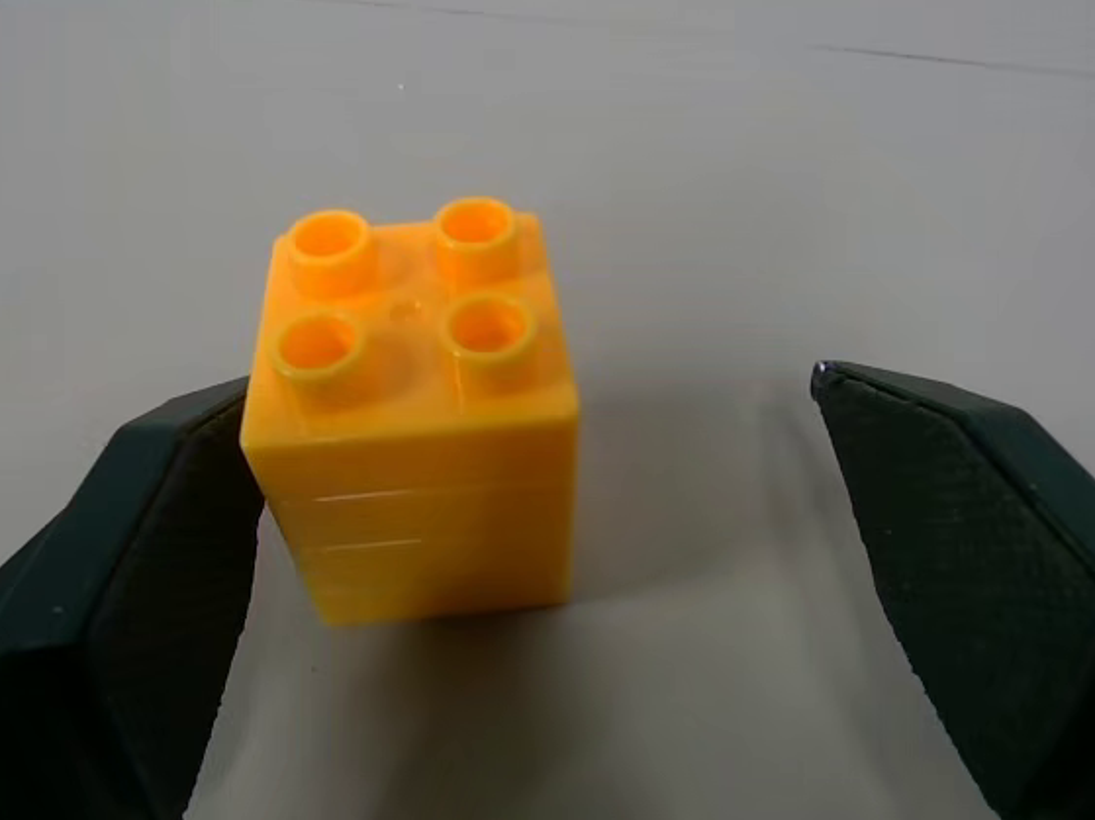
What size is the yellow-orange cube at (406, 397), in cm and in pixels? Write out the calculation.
Actual span ≈ 4.6 cm
Edges: (392, 226), (426, 616)
Span in the image = √((426 − 392)² + (616 − 226)²) = 391 px
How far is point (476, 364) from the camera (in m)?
0.068
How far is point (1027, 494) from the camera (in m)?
0.063
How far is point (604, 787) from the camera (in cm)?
8.2
